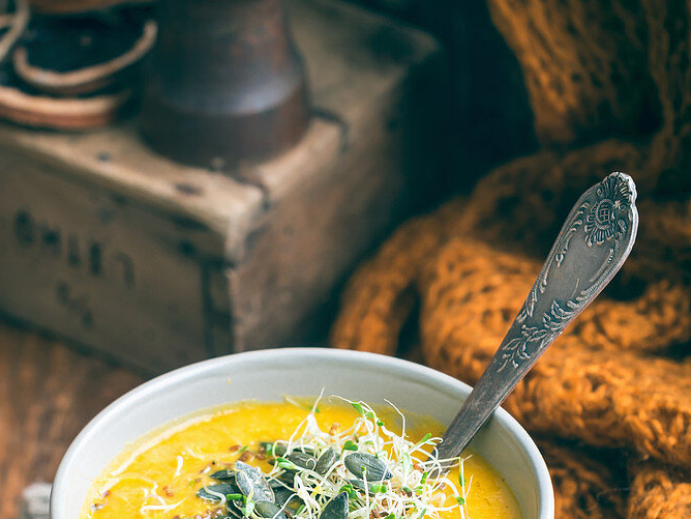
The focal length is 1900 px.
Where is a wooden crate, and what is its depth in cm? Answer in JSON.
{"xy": [185, 221], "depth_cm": 70.3}
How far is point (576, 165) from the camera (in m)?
0.680
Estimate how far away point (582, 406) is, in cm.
60.6
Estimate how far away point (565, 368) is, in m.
0.617
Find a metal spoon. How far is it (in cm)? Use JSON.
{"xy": [554, 297], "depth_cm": 54.7}
